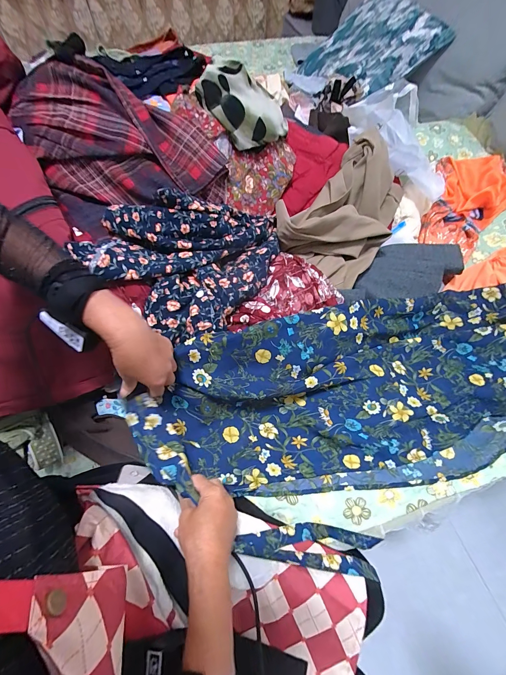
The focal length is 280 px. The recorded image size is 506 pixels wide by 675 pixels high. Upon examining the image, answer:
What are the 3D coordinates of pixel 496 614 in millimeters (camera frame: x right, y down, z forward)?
(655, 746, 754)

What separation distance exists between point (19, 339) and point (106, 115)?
422 millimetres

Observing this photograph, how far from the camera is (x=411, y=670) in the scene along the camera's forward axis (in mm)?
722

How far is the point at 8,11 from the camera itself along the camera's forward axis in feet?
4.122

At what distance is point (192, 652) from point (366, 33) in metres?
1.596

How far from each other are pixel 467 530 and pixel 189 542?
3.174 ft

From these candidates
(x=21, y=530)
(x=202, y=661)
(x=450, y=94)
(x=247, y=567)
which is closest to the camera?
(x=21, y=530)

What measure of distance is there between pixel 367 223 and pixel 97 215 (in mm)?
504

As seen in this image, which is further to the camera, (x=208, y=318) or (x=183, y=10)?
(x=183, y=10)

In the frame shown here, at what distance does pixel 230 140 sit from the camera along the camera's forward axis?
1.833ft

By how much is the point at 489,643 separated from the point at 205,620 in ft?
3.220

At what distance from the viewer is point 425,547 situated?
82.5cm

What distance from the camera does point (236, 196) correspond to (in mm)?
600

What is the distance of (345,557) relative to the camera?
40.9 centimetres

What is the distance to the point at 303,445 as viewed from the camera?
51.5 centimetres

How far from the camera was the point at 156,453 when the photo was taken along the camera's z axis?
1.260 ft

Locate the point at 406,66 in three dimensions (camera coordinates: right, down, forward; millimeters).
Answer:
(518, -913, 944)

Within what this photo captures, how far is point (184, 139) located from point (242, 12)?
69.91 inches

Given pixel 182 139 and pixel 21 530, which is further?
pixel 182 139

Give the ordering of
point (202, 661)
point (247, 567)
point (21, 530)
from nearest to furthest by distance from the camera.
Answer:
point (21, 530), point (202, 661), point (247, 567)

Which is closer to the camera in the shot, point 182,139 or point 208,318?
point 208,318

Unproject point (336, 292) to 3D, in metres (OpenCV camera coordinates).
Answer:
(0.164, -0.089, 0.548)

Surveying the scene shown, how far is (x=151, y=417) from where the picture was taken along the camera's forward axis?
40.7 cm
